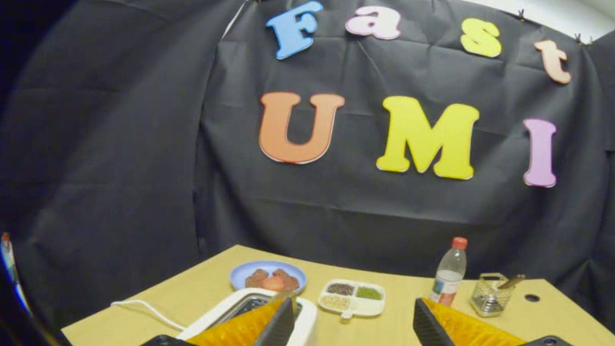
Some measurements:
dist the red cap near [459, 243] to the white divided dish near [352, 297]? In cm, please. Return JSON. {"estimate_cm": 30.0}
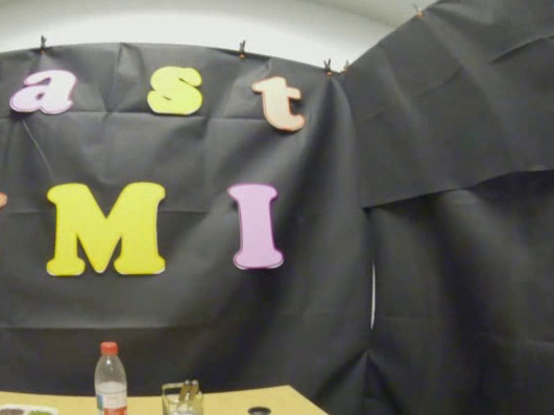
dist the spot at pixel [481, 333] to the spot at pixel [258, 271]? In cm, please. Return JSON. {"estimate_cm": 71.2}
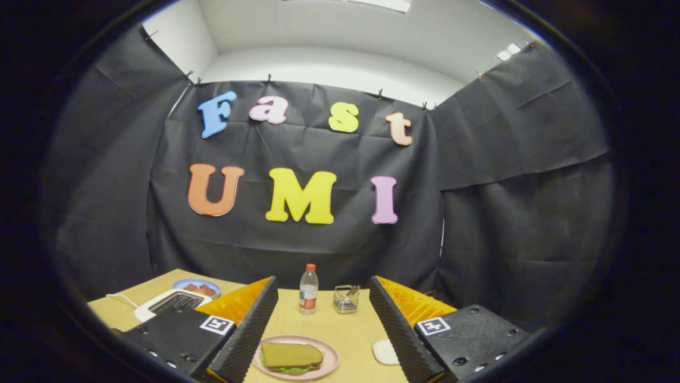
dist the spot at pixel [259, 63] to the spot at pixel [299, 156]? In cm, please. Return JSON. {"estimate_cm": 105.8}
